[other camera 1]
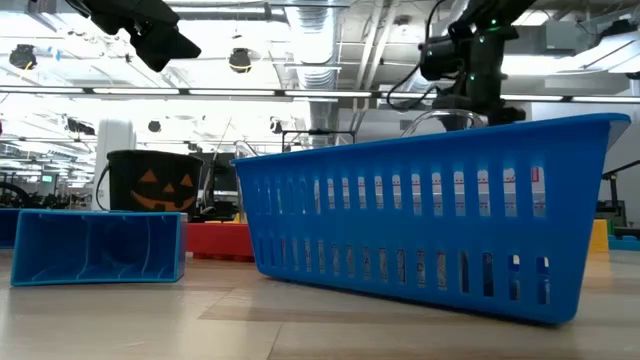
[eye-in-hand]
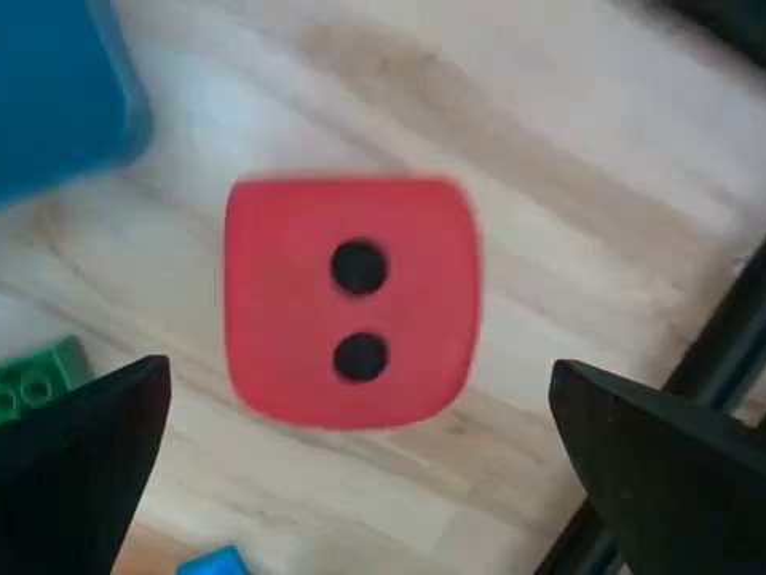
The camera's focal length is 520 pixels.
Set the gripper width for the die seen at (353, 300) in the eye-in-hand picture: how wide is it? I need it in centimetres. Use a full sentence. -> From the image, the width of the die seen at (353, 300) in the eye-in-hand picture is estimated at 7.9 cm.
